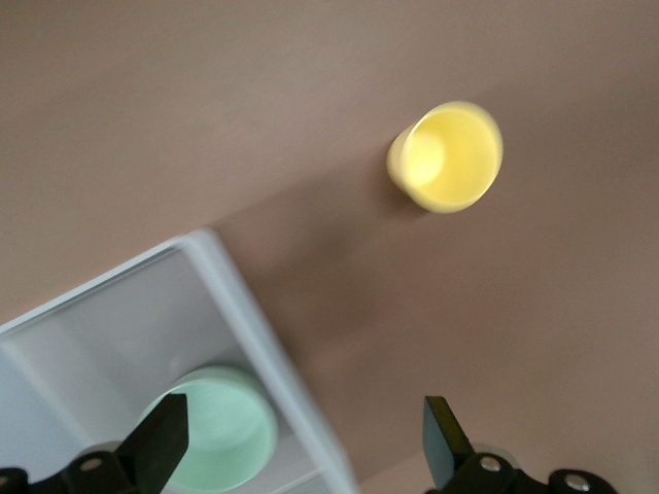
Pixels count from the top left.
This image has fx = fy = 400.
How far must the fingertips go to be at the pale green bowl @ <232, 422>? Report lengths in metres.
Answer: 0.284 metres
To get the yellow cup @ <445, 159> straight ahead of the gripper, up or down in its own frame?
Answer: up
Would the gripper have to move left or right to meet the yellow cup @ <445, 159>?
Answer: right
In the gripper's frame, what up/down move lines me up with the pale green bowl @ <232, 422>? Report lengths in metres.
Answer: 0.134 metres down
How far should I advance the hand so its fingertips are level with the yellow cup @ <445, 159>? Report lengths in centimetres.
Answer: 22.2 centimetres
